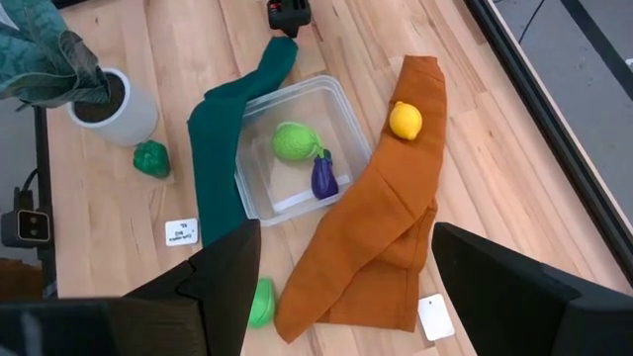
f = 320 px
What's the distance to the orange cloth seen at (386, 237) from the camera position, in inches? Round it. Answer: 15 in
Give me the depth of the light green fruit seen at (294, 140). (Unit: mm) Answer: 434 mm
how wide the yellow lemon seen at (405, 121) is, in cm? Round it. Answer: 5 cm
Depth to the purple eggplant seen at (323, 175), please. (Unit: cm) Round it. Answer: 43 cm
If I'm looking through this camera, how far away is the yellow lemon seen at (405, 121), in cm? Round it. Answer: 44 cm
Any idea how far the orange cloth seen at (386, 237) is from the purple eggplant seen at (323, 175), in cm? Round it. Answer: 11 cm
